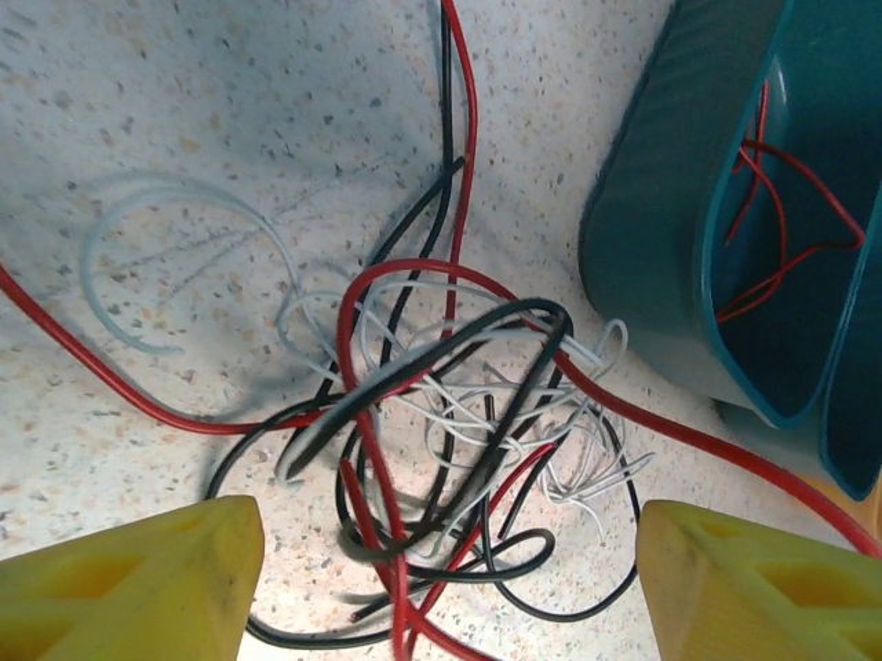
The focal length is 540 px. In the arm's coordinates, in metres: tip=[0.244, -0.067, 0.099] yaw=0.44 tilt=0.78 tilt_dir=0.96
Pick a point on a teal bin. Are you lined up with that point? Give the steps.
Teal bin: pixel (656, 260)
Going straight down, the gripper lands at: (259, 418)
Gap right in the picture: about 0.138 m
Gap up in the picture: about 0.048 m
Picture right, in the arm's axes = (cos(yaw), sin(yaw)) = (cos(0.44), sin(0.44)) = (0.905, 0.426)
Picture up, in the arm's axes = (-sin(yaw), cos(yaw)) = (-0.426, 0.905)
Move = gap right * picture right + gap up * picture up = 0.138 * (0.905, 0.426) + 0.048 * (-0.426, 0.905) = (0.104, 0.102) m
Target = tip + move = (0.244, -0.067) + (0.104, 0.102) = (0.348, 0.035) m
Distance to move = sqrt(0.104^2 + 0.102^2) = 0.146 m
Lined up (within 0.02 m)? 0.146 >= 0.02, so no
